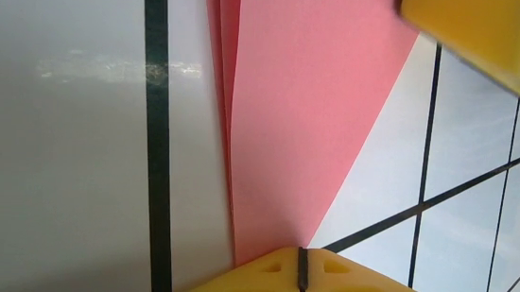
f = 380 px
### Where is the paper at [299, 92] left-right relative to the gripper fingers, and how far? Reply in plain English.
From here, 0.1 cm to the left.

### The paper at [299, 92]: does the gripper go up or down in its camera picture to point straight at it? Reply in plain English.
Shift up.

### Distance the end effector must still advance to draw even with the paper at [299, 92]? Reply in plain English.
Approximately 1.3 cm.

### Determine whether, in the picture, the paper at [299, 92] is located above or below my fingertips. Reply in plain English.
The paper at [299, 92] appears above the fingertips in the picture.

